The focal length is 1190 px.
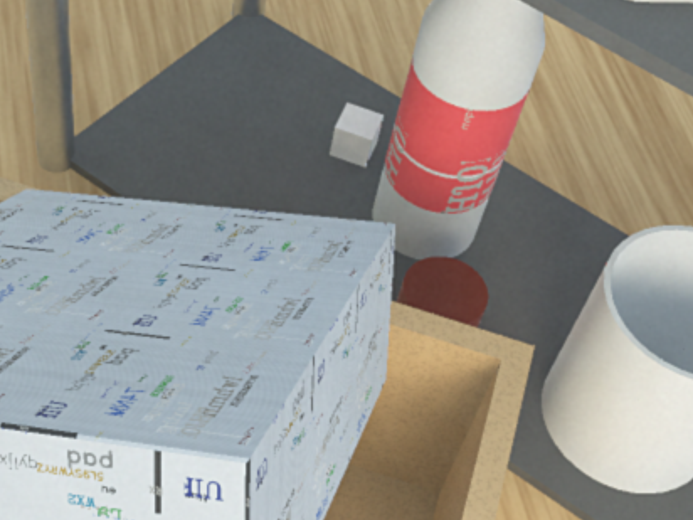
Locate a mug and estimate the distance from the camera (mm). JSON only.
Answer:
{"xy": [687, 323], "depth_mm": 619}

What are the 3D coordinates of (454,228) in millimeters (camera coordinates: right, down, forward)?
(58, -17, 649)

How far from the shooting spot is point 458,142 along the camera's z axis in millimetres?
597

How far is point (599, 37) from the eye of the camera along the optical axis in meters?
0.417

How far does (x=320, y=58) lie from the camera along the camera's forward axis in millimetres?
760

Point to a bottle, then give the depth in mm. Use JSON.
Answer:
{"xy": [456, 115], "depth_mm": 584}

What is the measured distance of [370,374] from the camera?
44.2cm

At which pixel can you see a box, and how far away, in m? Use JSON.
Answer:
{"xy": [52, 431], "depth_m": 0.280}

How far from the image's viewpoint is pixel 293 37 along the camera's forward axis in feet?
2.521

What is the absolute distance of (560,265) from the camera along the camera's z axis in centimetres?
68.1

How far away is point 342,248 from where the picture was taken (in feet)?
1.415

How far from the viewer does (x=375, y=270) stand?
1.405 ft
